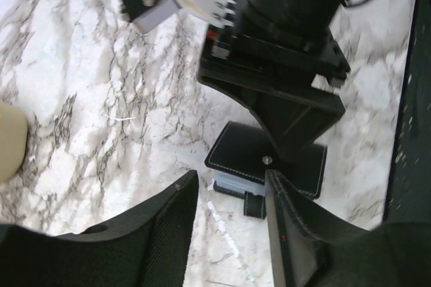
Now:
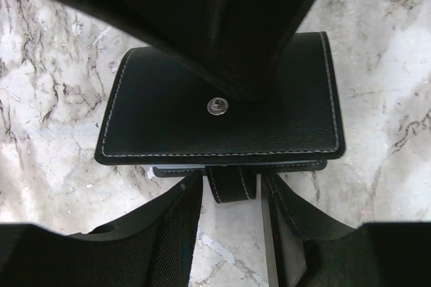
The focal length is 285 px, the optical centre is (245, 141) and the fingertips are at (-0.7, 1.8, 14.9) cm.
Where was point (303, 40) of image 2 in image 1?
[314, 147]
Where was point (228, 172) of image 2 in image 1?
[254, 197]
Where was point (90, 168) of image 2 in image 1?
[177, 173]
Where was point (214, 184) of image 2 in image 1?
[246, 202]
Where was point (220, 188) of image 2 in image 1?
[248, 205]
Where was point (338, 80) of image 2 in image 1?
[328, 173]
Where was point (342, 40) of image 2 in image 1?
[335, 153]
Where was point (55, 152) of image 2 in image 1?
[161, 157]
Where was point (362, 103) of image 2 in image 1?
[337, 189]
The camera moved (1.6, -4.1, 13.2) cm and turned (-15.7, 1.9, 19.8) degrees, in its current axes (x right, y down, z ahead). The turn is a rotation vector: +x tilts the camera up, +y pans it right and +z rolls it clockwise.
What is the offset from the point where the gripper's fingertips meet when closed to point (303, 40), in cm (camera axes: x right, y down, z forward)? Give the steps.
In image 1: (314, 147)
Lens distortion: small
Without the rotation = (314, 147) rotated by (15.7, -1.9, -19.8) degrees = (291, 46)
Disparity in x = 291 − 303 = -12 px
Pixels from centre = 291 − 245 = 46 px
Depth = (focal length × move right − pixels from centre × move ahead) ÷ disparity = (285 × 1.6 − 46 × 13.2) ÷ (-12) = (456 − 607.2) ÷ (-12) = -151.2 ÷ (-12) = 12.6 cm
Right of the camera = (x − centre x) × depth ÷ focal length = (303 − 245) × 12.6 ÷ 285 = 2.6 cm
Down from the camera = (y − centre y) × depth ÷ focal length = (40 − 141) × 12.6 ÷ 285 = -4.5 cm
Offset = (right, down, depth) − fingertips = (2.6, -4.5, 12.6) − (-0.7, 1.8, 14.9) = (3.3, -6.3, -2.3) cm
Between the fingers? no
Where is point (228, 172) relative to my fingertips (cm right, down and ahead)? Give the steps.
In image 1: (254, 197)
Lens distortion: small
Without the rotation = (254, 197) rotated by (15.7, -1.9, -19.8) degrees = (249, 115)
Disparity in y = 115 − 172 = -57 px
Pixels from centre = 115 − 141 = -26 px
Depth = (focal length × move down − pixels from centre × move ahead) ÷ disparity = (285 × (-4.1) − (-26) × 13.2) ÷ (-57) = (-1168.5 − (-343.2)) ÷ (-57) = -825.3 ÷ (-57) = 14.5 cm
Right of the camera = (x − centre x) × depth ÷ focal length = (228 − 245) × 14.5 ÷ 285 = -0.9 cm
Down from the camera = (y − centre y) × depth ÷ focal length = (172 − 141) × 14.5 ÷ 285 = 1.6 cm
Offset = (right, down, depth) − fingertips = (-0.9, 1.6, 14.5) − (-0.7, 1.8, 14.9) = (-0.2, -0.2, -0.4) cm
Between the fingers? yes
